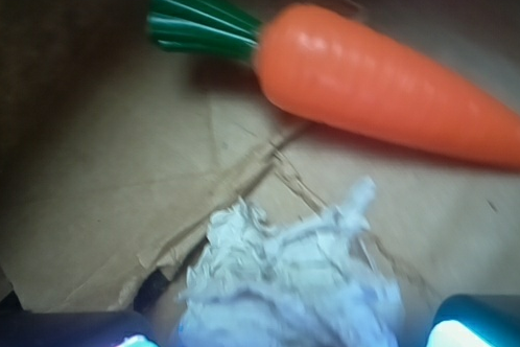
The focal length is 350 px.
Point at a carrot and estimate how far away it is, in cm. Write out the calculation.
Location: (327, 69)
Opposite edges: (341, 128), (376, 33)
Size in the image = √((376 − 341)² + (128 − 33)²) = 101 px
Physical size ≈ 2.6 cm
Depth = focal length × physical size / size in the image = 350 × 2.6 / 101 = 9.0 cm
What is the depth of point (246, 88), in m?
0.120
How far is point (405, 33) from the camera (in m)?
0.112
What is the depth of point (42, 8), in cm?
11.9
